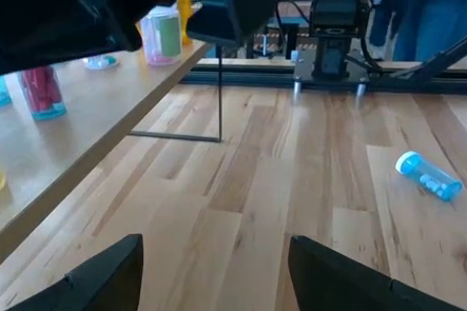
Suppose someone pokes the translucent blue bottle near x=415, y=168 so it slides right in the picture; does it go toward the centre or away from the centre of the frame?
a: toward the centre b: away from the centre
b
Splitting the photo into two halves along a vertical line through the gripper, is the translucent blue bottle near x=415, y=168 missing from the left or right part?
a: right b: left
b
